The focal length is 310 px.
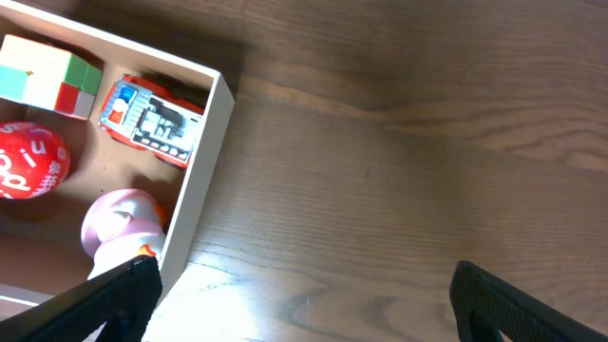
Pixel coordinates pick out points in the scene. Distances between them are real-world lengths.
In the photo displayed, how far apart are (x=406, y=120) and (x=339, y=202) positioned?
115mm

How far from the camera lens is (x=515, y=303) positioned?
67 mm

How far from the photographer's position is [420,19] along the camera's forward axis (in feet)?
1.093

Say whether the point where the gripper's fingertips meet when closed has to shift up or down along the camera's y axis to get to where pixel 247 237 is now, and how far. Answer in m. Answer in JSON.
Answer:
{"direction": "down", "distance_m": 0.034}

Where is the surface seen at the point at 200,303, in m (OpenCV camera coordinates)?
(-0.102, 0.136, 0.313)

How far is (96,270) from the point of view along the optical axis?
217 millimetres

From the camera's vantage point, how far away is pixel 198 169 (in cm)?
23.3

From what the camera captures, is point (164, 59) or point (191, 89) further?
point (191, 89)

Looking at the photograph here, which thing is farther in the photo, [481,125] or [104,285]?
[481,125]

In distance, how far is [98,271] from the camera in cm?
21.5

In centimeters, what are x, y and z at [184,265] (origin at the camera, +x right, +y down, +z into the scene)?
(-11.6, 9.6, 30.6)

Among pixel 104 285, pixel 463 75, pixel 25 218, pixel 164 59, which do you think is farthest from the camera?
pixel 463 75

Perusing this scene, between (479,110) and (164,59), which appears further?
(479,110)

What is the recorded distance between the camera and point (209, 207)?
0.312m

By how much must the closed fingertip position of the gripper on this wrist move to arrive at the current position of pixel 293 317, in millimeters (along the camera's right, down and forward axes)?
(-8, 121, 229)

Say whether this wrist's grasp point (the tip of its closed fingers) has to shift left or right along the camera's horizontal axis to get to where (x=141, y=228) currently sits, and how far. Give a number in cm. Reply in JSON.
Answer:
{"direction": "left", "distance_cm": 11.8}

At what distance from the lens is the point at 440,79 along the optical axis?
1.105ft

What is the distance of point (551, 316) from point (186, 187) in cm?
19.8

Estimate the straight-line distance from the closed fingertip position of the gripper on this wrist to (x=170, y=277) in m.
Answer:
0.198

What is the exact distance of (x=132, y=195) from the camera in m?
0.268

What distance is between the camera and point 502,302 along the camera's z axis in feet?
0.235

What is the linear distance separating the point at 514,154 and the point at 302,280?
0.277m

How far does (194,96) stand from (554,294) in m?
0.459

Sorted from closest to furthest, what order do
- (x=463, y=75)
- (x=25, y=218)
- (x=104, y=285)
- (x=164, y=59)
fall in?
(x=104, y=285) → (x=164, y=59) → (x=25, y=218) → (x=463, y=75)

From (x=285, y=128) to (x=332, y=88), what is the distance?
6.5 centimetres

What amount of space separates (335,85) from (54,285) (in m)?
0.340

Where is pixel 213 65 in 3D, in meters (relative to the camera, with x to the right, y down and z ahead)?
(-0.089, -0.105, 0.310)
